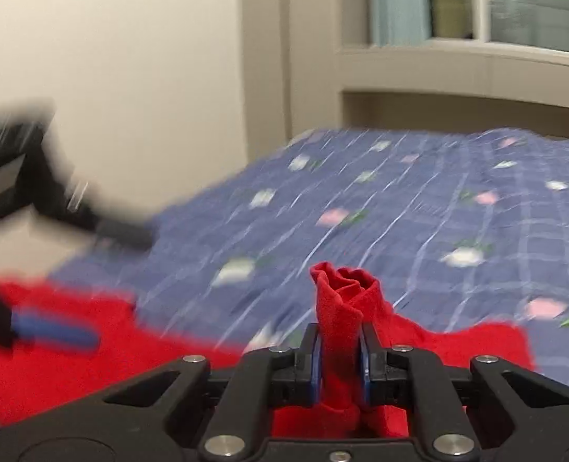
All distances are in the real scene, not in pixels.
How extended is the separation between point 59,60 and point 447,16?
1992mm

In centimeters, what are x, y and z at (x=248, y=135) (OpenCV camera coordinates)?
(-19.8, -50.7, 204.3)

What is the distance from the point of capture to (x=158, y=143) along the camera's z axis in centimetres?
154.0

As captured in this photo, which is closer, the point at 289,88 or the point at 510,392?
the point at 510,392

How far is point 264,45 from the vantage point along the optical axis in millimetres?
1804

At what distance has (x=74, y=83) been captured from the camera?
3.747ft

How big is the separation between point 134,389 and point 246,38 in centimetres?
203.6

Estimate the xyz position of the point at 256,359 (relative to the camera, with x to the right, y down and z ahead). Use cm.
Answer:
(-0.8, 3.1, 9.2)

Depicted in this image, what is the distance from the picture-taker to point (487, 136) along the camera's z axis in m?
1.05

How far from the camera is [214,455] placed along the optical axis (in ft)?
0.18

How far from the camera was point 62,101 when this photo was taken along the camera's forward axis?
111.5 cm

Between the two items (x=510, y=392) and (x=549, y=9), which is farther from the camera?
(x=549, y=9)

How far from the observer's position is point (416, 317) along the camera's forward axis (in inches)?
14.31

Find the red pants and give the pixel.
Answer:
(344, 297)

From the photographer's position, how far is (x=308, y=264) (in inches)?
18.78

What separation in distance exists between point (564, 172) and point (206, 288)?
800 millimetres

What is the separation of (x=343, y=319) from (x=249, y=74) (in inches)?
77.92

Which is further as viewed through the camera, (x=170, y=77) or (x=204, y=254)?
(x=170, y=77)

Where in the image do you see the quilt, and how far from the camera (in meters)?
[545, 218], 0.511 meters
